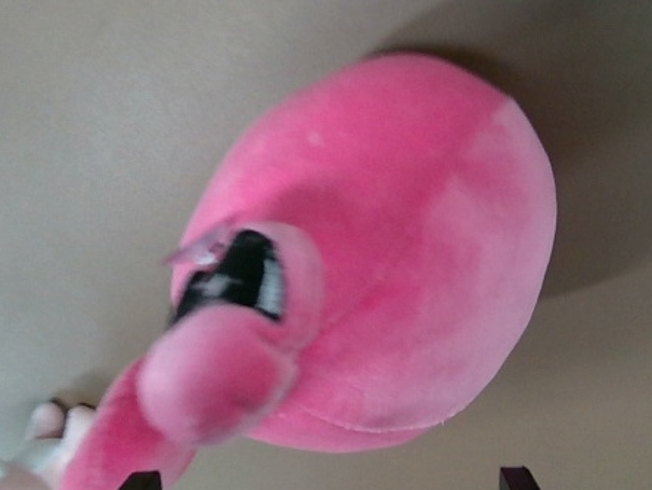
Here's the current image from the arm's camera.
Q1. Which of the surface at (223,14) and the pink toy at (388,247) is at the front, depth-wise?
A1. pink toy at (388,247)

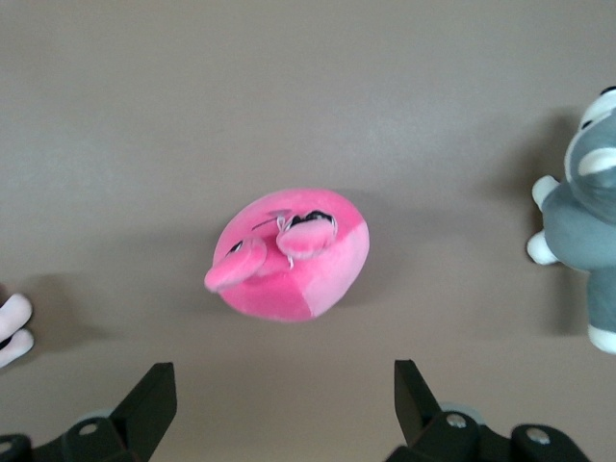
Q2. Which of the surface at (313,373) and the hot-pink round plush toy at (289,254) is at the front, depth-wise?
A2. hot-pink round plush toy at (289,254)

